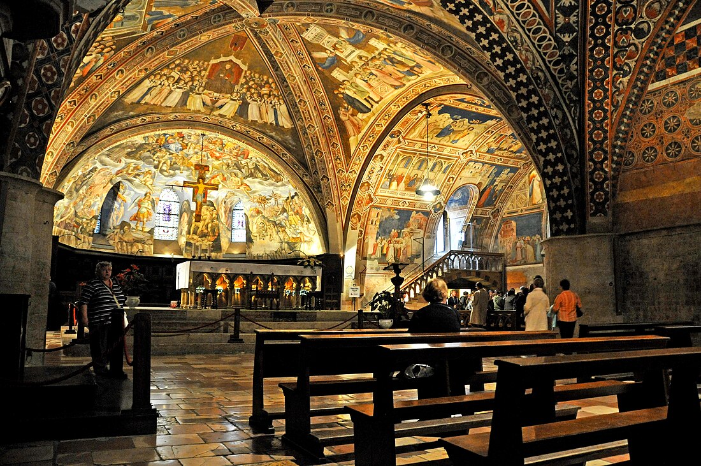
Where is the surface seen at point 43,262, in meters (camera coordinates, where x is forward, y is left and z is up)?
(8.18, 4.55, -0.43)

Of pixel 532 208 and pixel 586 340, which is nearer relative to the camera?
pixel 586 340

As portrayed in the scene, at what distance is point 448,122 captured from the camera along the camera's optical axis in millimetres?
18594

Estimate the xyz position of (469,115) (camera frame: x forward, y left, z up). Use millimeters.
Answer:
(18109, -3891, 3859)

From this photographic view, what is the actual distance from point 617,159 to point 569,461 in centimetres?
943

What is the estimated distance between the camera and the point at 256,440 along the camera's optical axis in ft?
13.9

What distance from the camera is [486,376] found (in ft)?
15.3

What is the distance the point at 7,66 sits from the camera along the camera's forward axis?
12.5 ft

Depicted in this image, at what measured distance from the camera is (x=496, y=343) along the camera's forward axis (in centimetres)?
350

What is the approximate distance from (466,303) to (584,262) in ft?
32.5

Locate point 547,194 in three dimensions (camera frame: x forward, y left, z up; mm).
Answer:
(11398, -4064, 788)

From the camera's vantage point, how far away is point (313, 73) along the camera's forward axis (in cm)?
1620

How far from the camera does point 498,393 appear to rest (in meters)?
2.30

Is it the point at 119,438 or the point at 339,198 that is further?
the point at 339,198

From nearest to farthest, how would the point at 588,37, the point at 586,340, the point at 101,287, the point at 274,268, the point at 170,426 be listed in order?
the point at 586,340, the point at 170,426, the point at 101,287, the point at 588,37, the point at 274,268

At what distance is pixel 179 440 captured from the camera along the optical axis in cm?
418

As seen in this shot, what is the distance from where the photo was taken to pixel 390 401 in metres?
3.06

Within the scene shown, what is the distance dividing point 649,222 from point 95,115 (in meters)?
13.7

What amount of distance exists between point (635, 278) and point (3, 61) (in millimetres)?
10480

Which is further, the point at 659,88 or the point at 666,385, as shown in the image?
the point at 659,88

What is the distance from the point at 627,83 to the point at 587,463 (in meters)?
8.92

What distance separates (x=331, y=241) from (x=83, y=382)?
15.7m

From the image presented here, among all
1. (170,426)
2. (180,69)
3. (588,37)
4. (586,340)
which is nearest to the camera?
(586,340)
